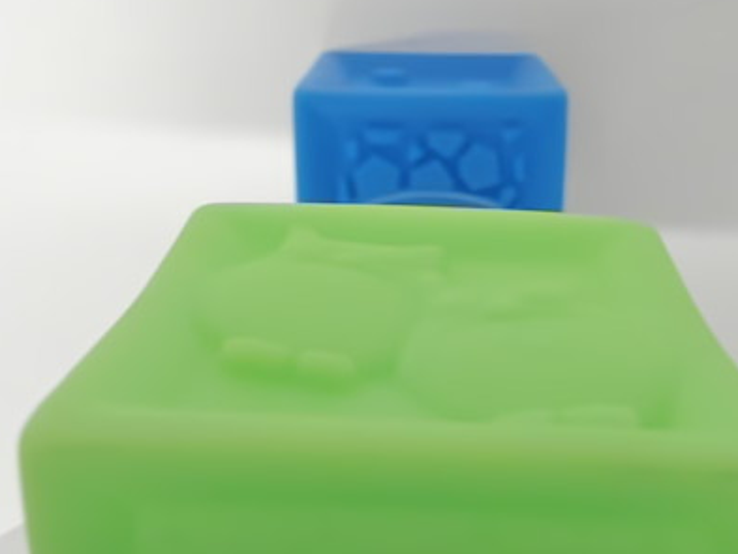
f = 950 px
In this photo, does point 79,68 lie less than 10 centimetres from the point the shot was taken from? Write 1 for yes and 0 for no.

0

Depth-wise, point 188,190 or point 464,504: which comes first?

point 464,504

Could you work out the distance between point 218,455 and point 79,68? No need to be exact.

19 centimetres

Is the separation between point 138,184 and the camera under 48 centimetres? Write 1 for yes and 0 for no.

1

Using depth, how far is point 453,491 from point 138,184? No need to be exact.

19 centimetres

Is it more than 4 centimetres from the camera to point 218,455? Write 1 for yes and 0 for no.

1

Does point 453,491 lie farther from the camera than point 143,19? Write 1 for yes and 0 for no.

0

